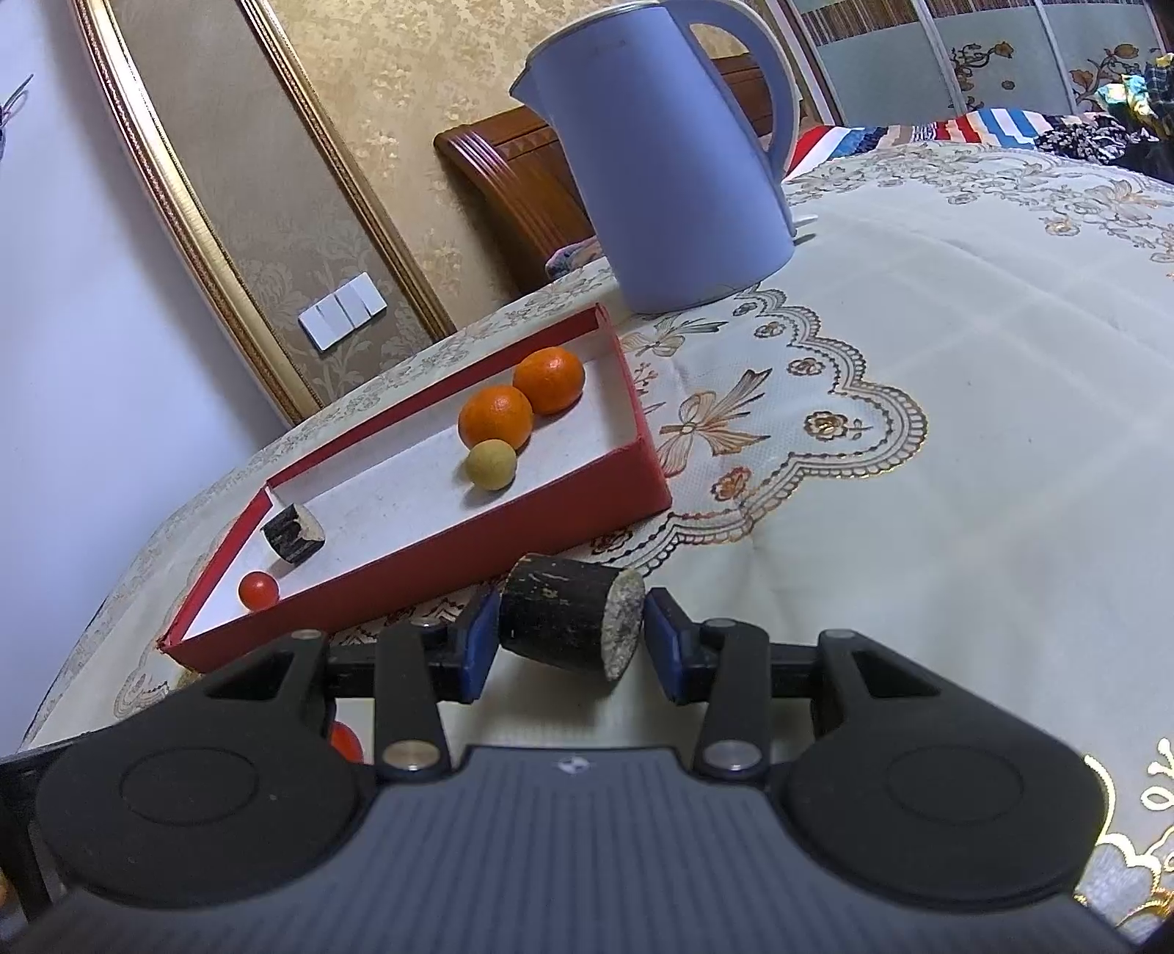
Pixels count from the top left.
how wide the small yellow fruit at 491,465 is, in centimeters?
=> 3 cm
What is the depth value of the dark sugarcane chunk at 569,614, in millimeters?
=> 124 mm
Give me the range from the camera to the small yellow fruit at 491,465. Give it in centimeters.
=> 28 cm
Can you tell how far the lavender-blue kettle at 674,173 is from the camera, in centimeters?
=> 34 cm
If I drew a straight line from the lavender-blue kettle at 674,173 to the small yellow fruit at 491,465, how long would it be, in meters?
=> 0.24 m
